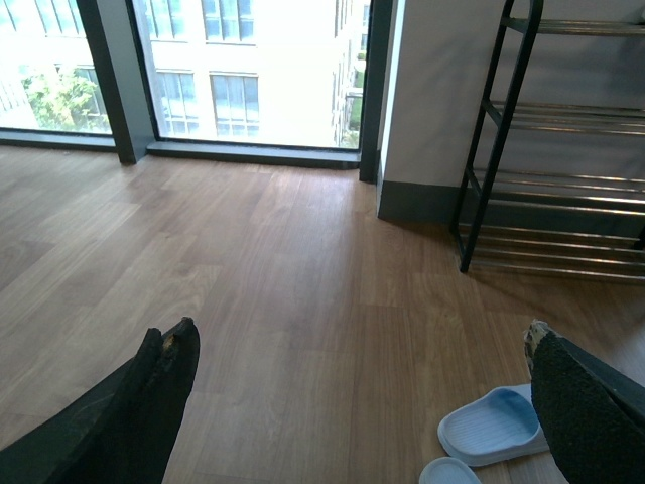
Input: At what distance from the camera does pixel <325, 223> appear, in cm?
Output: 115.5 cm.
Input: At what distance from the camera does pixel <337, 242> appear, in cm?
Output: 107.0 cm.
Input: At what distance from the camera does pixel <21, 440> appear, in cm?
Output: 6.2 cm.
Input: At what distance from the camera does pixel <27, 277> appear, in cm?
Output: 90.9 cm.
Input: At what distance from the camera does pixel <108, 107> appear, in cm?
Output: 143.4 cm.
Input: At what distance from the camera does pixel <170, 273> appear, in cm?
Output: 93.1 cm.
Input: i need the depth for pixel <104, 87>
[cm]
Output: 139.8 cm.
